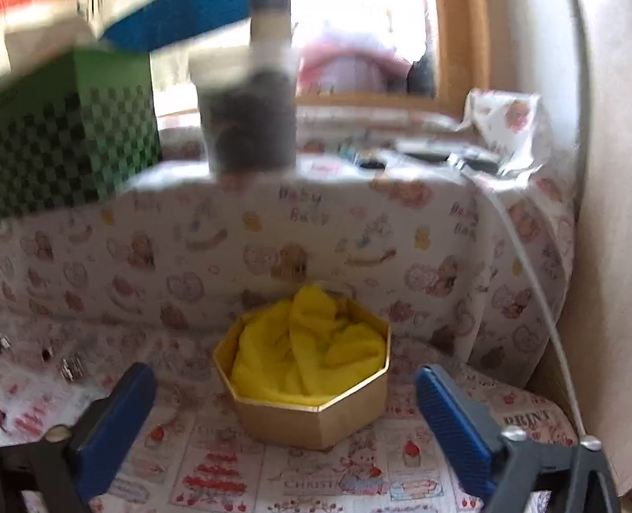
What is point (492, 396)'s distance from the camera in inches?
8.85

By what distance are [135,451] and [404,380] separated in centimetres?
21.0

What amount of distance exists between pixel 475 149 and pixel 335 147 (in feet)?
0.469

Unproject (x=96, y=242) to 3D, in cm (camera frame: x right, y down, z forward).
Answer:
(-20.1, -1.6, 24.3)

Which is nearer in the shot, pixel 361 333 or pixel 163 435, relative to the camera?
pixel 163 435

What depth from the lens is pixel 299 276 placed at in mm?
261

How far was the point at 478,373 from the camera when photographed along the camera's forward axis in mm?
252

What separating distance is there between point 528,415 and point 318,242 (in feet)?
0.756

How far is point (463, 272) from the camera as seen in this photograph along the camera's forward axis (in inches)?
9.96

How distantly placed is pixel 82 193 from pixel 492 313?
380mm

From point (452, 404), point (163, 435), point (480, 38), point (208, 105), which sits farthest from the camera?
point (480, 38)

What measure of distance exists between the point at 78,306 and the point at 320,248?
27.3cm

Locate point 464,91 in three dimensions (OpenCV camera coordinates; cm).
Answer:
(18.7, -20.5, 32.7)

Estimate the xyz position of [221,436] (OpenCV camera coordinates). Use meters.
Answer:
(-0.061, 0.120, 0.182)

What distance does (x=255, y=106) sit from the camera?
0.218m

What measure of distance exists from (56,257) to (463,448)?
1.184 feet

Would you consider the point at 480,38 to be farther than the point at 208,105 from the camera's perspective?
Yes

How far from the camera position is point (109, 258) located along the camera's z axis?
0.825 ft

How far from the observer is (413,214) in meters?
0.230

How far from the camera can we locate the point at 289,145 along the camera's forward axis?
0.821ft

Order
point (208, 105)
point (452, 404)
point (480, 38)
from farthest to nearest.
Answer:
point (480, 38)
point (208, 105)
point (452, 404)

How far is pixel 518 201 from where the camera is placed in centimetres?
22.0
